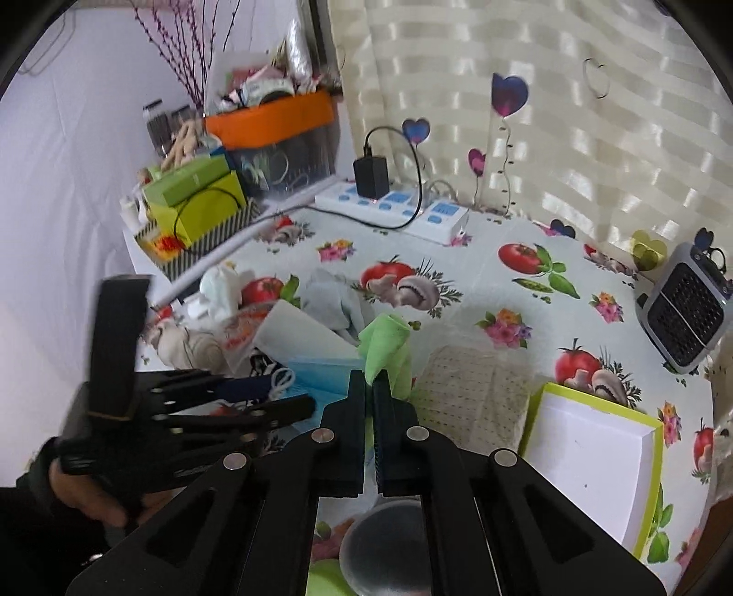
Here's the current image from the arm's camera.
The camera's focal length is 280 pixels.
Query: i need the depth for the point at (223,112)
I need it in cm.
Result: ~40.4 cm.
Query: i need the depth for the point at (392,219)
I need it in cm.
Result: ~40.1 cm.
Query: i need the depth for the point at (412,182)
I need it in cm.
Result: ~48.5 cm.
